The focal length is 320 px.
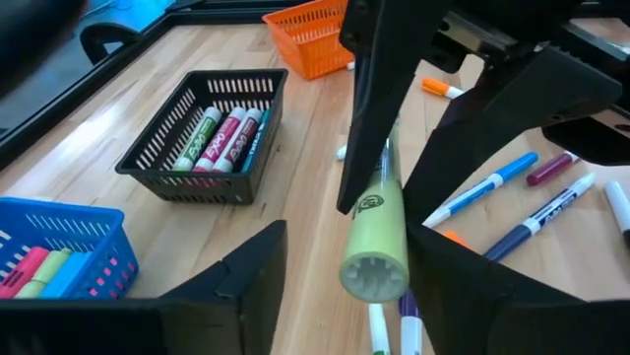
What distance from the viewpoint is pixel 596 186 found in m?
0.257

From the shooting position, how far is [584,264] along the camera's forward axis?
21.5 cm

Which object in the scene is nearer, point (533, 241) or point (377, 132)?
point (377, 132)

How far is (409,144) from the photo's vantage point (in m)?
0.312

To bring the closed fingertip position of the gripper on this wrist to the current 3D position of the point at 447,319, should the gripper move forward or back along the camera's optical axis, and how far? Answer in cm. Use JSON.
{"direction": "back", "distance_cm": 3.3}

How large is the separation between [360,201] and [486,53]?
0.074 metres

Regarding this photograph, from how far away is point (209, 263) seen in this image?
0.798 feet

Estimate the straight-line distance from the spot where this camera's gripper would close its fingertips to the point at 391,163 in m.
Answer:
0.033

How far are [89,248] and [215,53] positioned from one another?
0.356 metres

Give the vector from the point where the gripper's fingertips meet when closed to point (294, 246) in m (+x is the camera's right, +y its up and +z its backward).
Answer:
(-0.027, -0.031, -0.138)

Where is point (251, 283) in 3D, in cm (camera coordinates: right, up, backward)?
(-1.3, -2.1, -6.5)

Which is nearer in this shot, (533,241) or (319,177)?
(533,241)

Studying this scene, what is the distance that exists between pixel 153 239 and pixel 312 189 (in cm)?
14.0

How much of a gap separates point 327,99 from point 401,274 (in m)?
0.325

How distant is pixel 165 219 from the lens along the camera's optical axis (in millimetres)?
277

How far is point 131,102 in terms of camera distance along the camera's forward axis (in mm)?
420

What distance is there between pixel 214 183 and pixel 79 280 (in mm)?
103

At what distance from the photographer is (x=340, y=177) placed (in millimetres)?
292

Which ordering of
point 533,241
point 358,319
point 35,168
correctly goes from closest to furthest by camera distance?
point 358,319 → point 533,241 → point 35,168

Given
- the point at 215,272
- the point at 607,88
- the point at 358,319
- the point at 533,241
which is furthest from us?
the point at 533,241

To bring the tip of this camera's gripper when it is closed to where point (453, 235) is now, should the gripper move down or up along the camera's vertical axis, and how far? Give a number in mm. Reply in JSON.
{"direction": "down", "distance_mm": 20}

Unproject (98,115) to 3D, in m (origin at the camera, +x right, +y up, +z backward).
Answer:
(-0.279, 0.083, -0.404)

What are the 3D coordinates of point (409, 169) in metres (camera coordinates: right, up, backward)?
(0.084, 0.011, -0.290)

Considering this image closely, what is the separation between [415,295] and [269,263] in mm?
46

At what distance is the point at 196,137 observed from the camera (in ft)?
1.049

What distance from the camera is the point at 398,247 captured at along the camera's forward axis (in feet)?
0.267

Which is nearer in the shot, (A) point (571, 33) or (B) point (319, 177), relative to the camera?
(A) point (571, 33)
